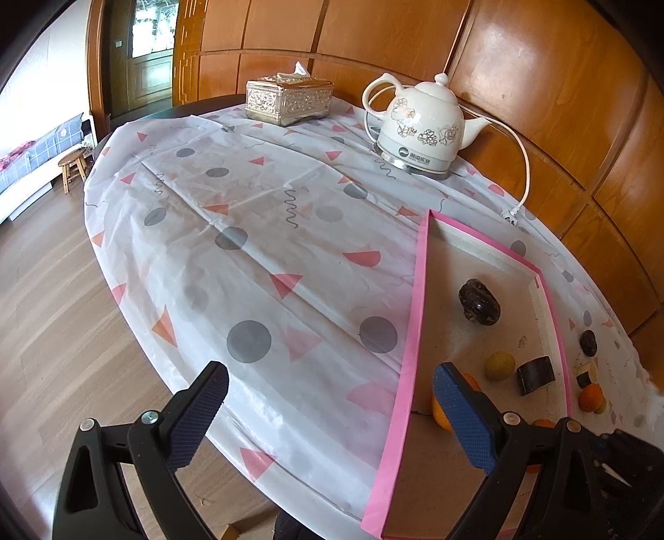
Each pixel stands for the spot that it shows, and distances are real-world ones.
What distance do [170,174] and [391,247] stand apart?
298 mm

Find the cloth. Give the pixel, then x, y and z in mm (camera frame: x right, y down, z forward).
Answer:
(257,249), at (-62, -34, 213)

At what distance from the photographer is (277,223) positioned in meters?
0.24

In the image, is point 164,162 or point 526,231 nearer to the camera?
point 164,162

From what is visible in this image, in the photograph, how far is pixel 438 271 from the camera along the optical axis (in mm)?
242

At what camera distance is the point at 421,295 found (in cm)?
17.9

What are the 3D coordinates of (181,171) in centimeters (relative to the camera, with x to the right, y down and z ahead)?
(-20.0, -15.9, 27.6)

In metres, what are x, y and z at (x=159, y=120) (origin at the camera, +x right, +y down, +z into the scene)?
(-0.364, -0.362, 0.364)

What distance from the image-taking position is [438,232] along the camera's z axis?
27.4 centimetres

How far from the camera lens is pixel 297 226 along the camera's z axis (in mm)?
245

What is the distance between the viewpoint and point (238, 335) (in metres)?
0.17

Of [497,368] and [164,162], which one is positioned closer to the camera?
[497,368]

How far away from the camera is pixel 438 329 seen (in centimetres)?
19.8

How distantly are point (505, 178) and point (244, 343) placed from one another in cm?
56.4

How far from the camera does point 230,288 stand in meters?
0.18

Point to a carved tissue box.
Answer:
[289, 101]

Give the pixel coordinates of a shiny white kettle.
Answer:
(421, 125)

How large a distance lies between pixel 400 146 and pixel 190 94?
1290 millimetres

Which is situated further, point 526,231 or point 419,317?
point 526,231

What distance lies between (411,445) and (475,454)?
8.9 centimetres
